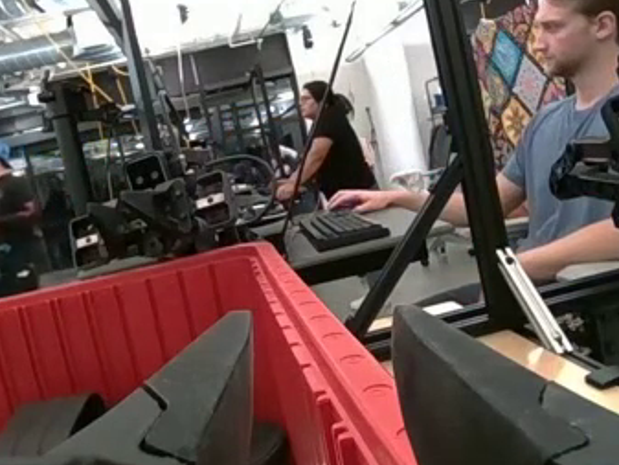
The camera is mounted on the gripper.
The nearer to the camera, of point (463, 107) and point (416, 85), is point (463, 107).
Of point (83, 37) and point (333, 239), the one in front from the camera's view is point (333, 239).
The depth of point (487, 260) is 815 mm.
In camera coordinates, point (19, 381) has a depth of 574 mm.
